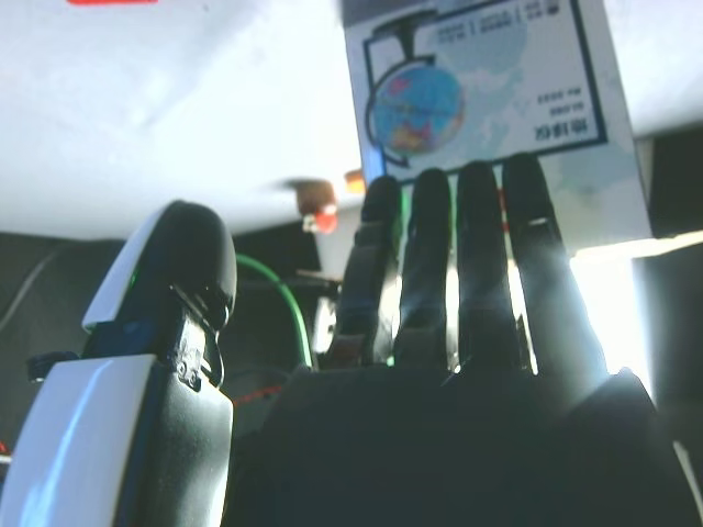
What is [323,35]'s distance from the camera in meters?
0.211

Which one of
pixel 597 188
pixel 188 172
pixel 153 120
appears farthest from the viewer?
pixel 188 172

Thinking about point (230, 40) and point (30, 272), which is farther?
point (30, 272)

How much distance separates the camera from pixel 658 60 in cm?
28.9

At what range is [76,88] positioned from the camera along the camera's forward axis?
22.1 centimetres

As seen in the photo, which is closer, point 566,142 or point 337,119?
point 566,142

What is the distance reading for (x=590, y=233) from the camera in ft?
0.544

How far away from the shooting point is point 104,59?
7.89 inches

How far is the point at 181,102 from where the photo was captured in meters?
0.257

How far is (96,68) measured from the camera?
20.7 cm

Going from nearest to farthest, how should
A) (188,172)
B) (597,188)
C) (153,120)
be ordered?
(597,188), (153,120), (188,172)

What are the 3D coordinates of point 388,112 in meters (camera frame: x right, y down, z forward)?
(0.008, -0.087, 0.195)

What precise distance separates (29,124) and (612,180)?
0.395 metres

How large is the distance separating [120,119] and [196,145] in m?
0.068

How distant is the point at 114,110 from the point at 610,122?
1.072ft

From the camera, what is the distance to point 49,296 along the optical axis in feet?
1.749

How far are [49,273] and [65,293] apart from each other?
39mm

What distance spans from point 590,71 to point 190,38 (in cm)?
22.1

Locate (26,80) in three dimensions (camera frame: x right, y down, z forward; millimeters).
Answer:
(-220, -118, 205)

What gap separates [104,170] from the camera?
34.5 centimetres

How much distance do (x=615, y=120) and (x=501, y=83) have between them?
5.9cm

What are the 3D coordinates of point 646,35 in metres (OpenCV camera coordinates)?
(0.209, -0.178, 0.253)

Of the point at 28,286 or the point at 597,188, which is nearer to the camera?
the point at 597,188
